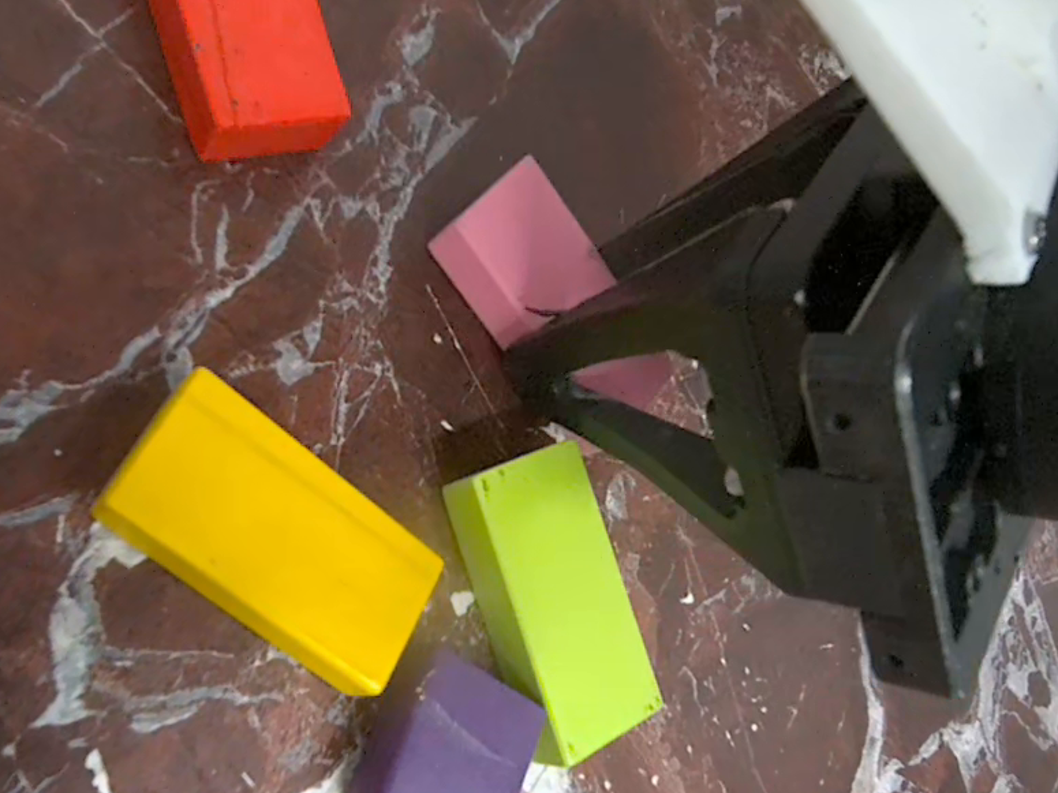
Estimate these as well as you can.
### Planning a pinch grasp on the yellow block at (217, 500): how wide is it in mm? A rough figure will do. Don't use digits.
Thirty millimetres.

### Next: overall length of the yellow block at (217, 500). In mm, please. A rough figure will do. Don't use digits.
Fifty-nine millimetres.

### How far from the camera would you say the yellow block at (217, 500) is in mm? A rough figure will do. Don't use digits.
One hundred sixty millimetres.

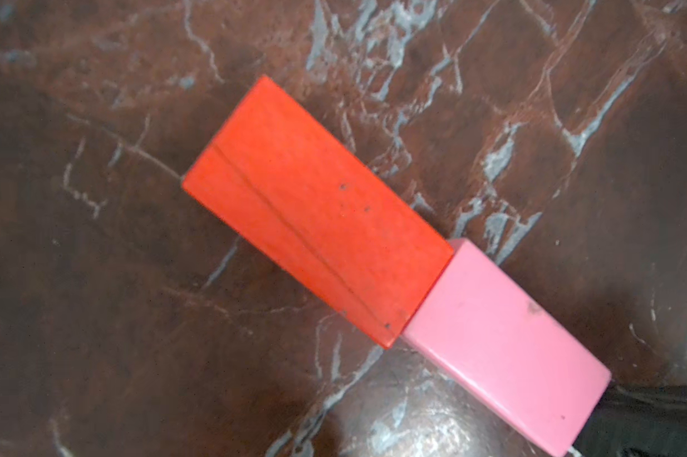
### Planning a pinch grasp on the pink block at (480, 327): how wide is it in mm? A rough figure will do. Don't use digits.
Twenty-nine millimetres.

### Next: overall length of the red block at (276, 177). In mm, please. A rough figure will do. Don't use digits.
Fifty-nine millimetres.

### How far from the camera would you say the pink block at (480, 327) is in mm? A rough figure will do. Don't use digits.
Ninety-seven millimetres.

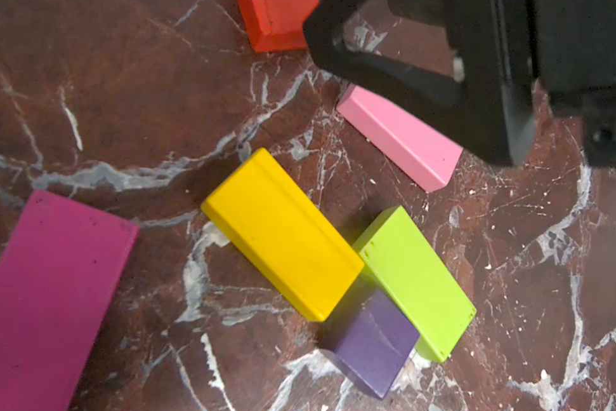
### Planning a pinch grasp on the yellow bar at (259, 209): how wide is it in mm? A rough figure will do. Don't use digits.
Thirty millimetres.

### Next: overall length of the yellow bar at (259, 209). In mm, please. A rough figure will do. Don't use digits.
Fifty-nine millimetres.

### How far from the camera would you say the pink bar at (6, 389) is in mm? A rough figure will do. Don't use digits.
One hundred eleven millimetres.

